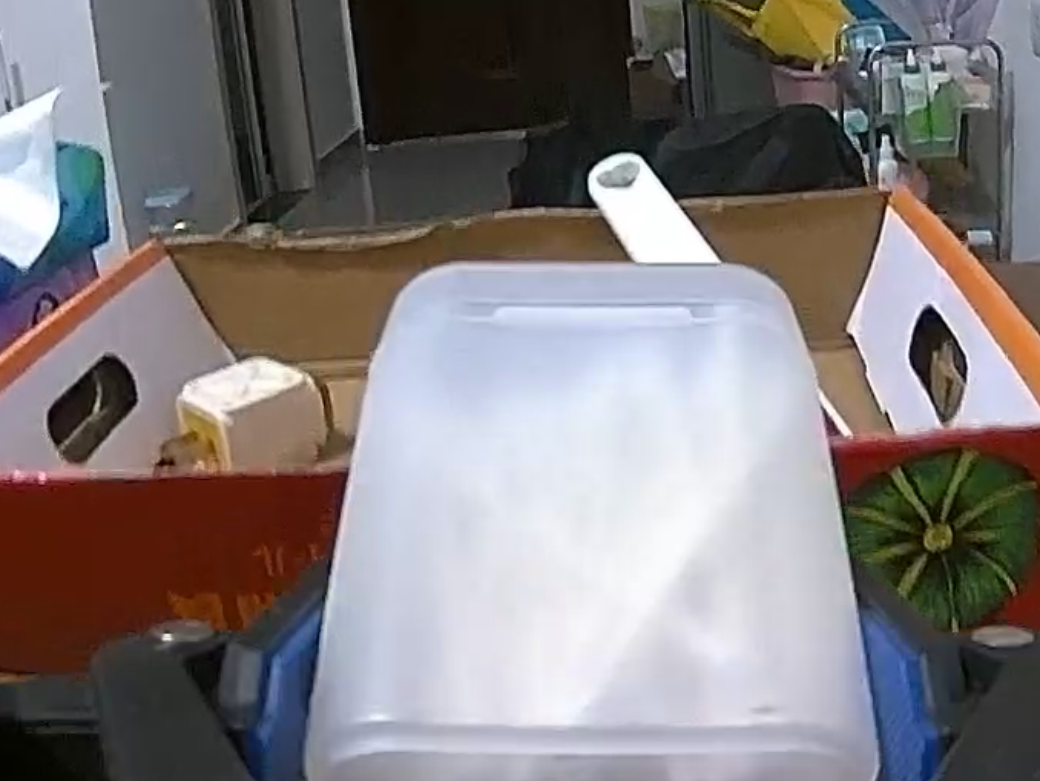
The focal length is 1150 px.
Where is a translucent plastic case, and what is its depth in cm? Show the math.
Location: (591, 586)
Opposite edges: (328, 587), (851, 567)
Size in the image = sqrt((851 - 328)^2 + (587 - 567)^2) = 523 px
Real size: about 5.5 cm
Depth = focal length * real size / size in the image = 1150 * 5.5 / 523 = 12.1 cm
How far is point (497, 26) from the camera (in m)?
4.686
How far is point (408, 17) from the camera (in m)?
4.682
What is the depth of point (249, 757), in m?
0.091
